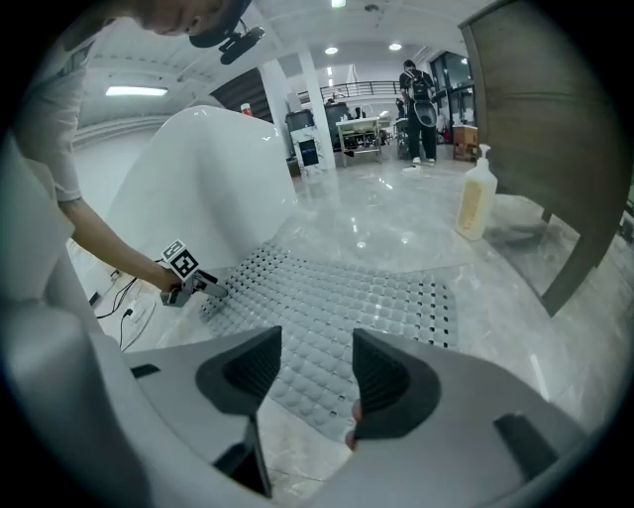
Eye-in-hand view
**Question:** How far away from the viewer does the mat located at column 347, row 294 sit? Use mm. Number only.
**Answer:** 346

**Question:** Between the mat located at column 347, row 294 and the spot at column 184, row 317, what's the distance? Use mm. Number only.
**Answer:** 543

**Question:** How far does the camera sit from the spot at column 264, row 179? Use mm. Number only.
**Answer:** 649

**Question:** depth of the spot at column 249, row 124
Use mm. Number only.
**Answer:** 500

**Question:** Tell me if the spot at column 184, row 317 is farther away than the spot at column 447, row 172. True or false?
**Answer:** False.

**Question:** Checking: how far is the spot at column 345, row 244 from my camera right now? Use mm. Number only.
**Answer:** 516

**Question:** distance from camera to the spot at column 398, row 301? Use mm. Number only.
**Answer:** 297

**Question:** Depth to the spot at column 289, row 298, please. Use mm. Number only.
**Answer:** 374

